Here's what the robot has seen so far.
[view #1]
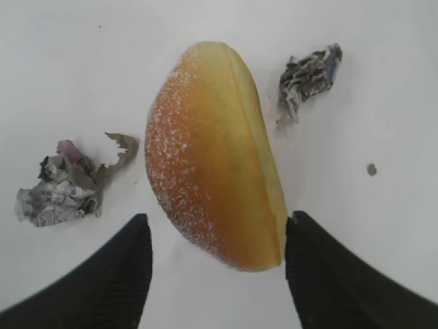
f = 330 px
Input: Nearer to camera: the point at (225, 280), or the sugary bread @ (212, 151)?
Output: sugary bread @ (212, 151)
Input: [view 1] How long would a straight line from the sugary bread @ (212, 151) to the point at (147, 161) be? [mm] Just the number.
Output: 31
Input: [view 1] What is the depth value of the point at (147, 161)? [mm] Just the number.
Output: 154
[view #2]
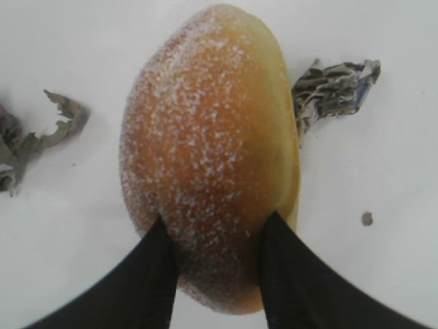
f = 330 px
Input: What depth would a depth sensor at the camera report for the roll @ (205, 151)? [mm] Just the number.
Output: 96
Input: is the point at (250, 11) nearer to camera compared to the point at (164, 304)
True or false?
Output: false
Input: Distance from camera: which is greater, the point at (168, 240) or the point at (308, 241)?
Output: point at (308, 241)
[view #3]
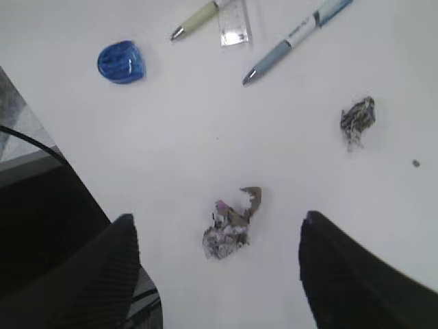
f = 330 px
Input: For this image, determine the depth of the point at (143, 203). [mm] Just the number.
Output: 328
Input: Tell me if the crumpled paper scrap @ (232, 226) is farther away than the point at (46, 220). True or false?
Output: false
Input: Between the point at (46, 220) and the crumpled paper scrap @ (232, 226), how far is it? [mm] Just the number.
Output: 421
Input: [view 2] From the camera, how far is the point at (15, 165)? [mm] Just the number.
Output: 147
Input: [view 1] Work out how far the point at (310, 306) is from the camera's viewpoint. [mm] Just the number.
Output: 95
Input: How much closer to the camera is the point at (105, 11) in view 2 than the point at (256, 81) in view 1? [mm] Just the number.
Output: 49
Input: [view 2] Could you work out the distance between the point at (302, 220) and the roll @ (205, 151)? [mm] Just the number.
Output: 92
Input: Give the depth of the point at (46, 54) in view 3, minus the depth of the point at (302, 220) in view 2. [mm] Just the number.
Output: 185
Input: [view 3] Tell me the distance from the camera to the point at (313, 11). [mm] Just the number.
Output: 323
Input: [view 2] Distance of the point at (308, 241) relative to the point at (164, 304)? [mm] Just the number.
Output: 100
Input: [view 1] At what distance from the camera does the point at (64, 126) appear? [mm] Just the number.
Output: 213
